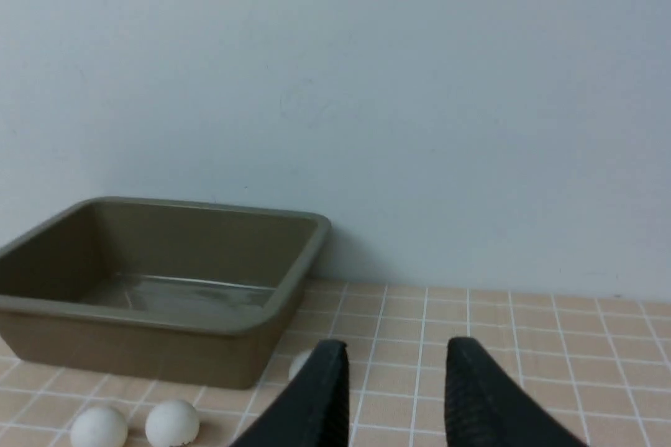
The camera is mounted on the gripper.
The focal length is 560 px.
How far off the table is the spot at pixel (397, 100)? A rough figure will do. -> about 22 cm
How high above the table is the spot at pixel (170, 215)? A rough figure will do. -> about 8 cm
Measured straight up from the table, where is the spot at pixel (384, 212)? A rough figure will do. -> about 9 cm
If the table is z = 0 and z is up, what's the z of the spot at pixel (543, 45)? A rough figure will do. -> about 28 cm
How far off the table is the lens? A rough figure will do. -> about 36 cm
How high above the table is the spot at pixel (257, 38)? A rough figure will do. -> about 28 cm
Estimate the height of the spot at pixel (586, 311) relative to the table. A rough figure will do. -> about 0 cm
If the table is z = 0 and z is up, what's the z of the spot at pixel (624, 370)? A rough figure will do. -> about 0 cm
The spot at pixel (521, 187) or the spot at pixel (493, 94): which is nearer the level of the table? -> the spot at pixel (521, 187)
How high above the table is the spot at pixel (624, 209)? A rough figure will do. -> about 11 cm
